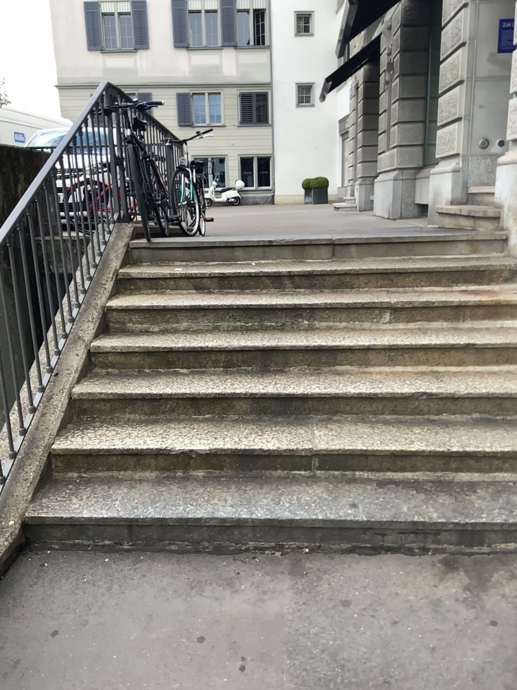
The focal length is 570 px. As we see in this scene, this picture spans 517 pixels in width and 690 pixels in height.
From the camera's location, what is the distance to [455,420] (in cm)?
291

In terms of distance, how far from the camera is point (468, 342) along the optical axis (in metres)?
3.29

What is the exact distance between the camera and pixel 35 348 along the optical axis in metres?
3.05

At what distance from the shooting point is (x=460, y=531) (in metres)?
2.47

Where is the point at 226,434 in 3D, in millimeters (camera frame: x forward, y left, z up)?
(2918, 159, -493)

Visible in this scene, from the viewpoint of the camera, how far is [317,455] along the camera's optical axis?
282 cm

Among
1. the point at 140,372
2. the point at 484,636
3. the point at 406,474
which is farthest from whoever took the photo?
the point at 140,372

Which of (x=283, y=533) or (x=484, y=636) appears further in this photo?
(x=283, y=533)

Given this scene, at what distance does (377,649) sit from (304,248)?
2.74 metres

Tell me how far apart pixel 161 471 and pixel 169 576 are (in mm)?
550

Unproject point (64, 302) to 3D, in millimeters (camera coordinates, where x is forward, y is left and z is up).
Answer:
(3484, 1175, 216)

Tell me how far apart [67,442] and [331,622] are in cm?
155

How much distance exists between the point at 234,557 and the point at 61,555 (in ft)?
2.50

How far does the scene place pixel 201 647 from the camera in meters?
2.01

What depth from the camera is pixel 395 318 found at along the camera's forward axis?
355cm

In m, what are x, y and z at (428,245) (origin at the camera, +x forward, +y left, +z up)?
(3.99, -1.19, 0.64)

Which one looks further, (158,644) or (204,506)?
(204,506)

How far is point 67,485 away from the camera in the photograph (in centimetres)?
274

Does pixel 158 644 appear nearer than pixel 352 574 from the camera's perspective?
Yes

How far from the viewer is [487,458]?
2775mm

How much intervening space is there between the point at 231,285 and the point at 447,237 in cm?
156

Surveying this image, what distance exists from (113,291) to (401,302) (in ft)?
6.44

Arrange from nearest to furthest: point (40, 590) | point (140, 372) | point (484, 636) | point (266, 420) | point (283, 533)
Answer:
1. point (484, 636)
2. point (40, 590)
3. point (283, 533)
4. point (266, 420)
5. point (140, 372)
